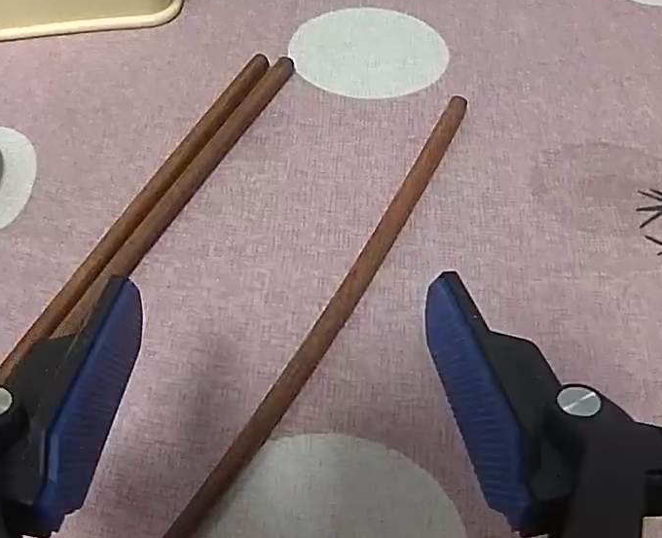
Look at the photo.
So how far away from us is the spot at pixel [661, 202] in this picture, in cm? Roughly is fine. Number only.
20
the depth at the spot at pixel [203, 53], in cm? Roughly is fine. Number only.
25
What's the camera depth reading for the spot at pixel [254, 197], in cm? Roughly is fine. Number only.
20
